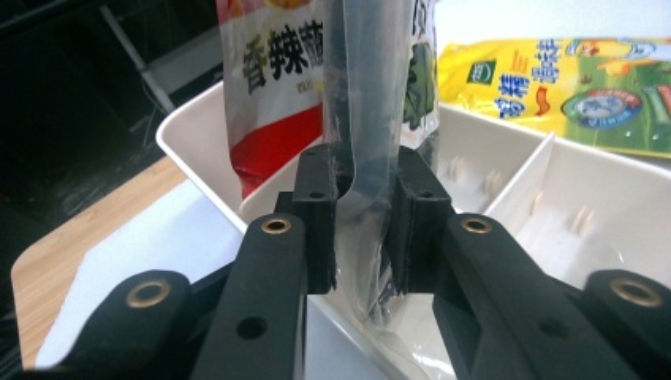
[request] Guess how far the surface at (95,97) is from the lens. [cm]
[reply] 137.4 cm
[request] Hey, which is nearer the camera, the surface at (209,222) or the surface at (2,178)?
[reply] The surface at (209,222)
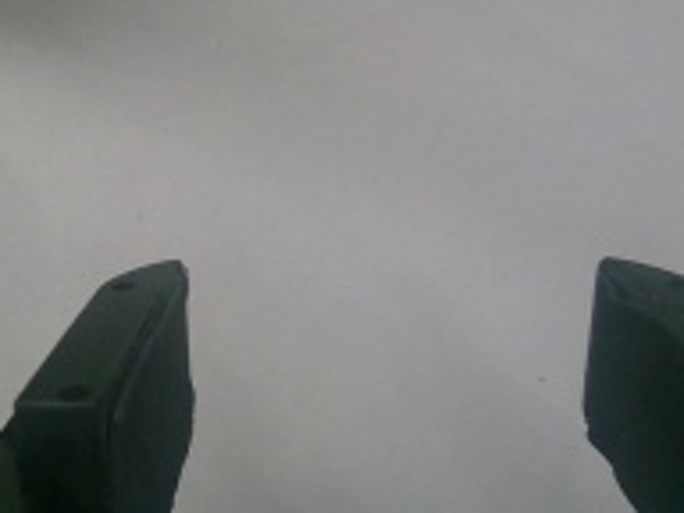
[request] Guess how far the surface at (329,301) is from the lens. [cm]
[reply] 17.6 cm
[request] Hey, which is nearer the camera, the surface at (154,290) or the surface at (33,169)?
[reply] The surface at (154,290)
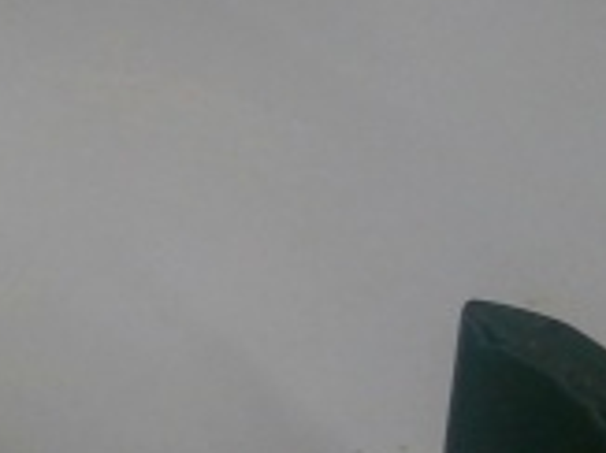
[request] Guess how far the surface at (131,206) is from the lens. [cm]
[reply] 20.4 cm
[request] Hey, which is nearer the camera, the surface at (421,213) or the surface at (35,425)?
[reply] The surface at (35,425)
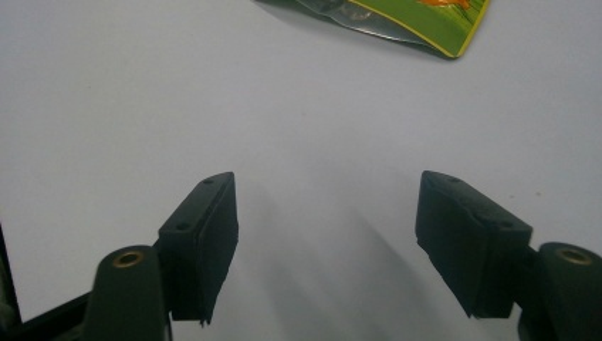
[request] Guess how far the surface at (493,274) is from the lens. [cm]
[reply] 6.7 cm
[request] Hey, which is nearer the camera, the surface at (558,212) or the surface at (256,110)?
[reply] The surface at (558,212)
